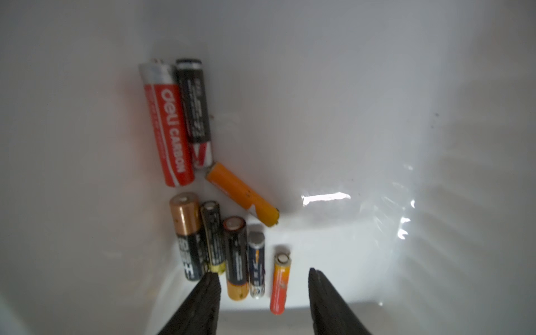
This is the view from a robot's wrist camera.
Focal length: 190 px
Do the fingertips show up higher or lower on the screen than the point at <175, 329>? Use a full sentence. In the image, the fingertips appear higher than the point at <175, 329>.
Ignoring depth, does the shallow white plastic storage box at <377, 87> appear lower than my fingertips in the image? No.
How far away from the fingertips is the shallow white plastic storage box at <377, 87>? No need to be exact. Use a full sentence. The shallow white plastic storage box at <377, 87> lies roughly 10cm from the fingertips.
